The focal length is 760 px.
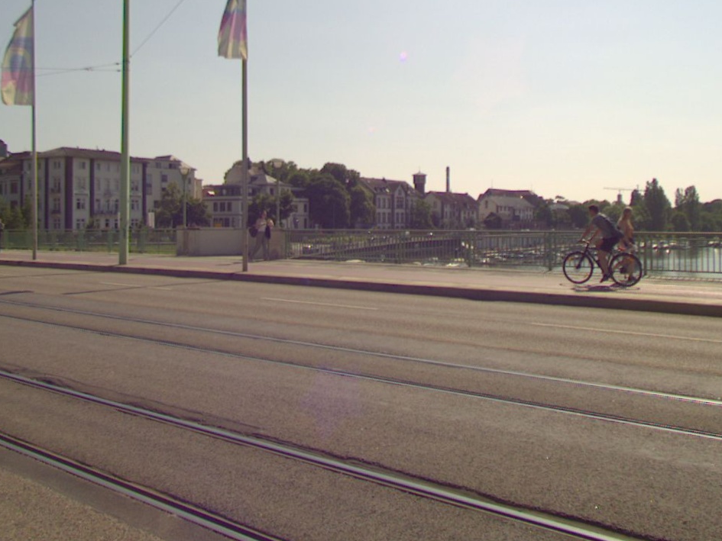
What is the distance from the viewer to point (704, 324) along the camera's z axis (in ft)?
40.1

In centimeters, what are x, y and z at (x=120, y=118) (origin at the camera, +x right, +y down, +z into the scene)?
(-808, -495, 2491)

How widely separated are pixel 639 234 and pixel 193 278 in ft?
40.0

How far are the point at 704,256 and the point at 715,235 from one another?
548mm

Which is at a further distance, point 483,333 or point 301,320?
point 301,320

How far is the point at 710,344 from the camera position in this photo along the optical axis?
997 cm

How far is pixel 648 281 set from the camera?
1772cm

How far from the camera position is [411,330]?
11068 millimetres

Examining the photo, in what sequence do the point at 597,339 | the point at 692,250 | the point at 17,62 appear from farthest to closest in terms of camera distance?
the point at 17,62, the point at 692,250, the point at 597,339

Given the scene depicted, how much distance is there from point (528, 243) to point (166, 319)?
41.3ft

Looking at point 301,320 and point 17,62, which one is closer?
point 301,320

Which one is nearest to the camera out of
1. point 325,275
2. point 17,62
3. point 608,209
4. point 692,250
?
point 608,209

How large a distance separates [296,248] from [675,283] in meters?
13.1

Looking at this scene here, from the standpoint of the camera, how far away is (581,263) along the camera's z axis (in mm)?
16817

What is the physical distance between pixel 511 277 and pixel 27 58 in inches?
810

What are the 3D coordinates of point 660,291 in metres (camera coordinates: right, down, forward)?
(6.04, 0.39, 15.80)

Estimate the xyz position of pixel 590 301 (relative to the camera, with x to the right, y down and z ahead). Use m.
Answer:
(4.32, 0.54, 14.70)

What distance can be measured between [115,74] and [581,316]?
18.0 meters

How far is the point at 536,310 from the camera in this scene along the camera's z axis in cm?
1441

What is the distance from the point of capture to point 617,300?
47.2 ft

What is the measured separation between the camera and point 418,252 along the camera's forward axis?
76.9ft

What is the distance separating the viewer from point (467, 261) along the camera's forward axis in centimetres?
2228

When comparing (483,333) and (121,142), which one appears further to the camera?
(121,142)
